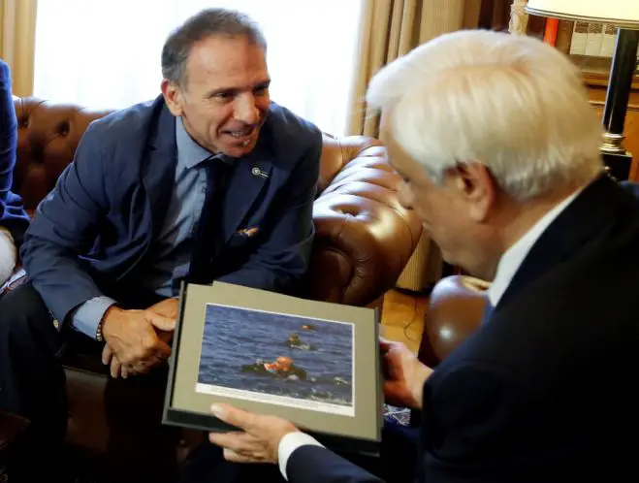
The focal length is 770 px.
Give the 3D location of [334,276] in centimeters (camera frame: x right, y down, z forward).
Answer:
(3, 8, 167)

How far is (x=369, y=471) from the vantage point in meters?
1.28

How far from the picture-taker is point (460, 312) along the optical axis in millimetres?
1488

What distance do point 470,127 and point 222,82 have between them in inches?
30.3

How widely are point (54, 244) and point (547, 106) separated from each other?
114 centimetres

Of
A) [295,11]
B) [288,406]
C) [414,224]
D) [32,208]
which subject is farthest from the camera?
[295,11]

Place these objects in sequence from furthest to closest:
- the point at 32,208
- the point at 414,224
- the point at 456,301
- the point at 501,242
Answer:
the point at 32,208 > the point at 414,224 > the point at 456,301 > the point at 501,242

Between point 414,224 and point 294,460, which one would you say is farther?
point 414,224

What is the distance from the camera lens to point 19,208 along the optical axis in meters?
2.12

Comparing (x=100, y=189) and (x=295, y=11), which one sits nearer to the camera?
(x=100, y=189)

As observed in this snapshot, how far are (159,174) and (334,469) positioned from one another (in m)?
0.81

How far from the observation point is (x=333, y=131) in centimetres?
306

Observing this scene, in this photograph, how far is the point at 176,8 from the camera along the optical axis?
307 centimetres

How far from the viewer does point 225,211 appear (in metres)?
1.68

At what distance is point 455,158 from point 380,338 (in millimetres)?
545

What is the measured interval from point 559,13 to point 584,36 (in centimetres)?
67

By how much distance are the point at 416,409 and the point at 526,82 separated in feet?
2.28

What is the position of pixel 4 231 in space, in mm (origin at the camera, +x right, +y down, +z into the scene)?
(-831, -27, 2023)

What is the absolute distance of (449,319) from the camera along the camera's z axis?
1485mm

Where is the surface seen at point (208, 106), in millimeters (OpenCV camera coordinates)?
(-225, -275, 1560)

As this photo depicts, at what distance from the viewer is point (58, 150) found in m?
2.37

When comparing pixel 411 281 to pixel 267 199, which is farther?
pixel 411 281

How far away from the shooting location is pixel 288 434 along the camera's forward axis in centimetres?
111
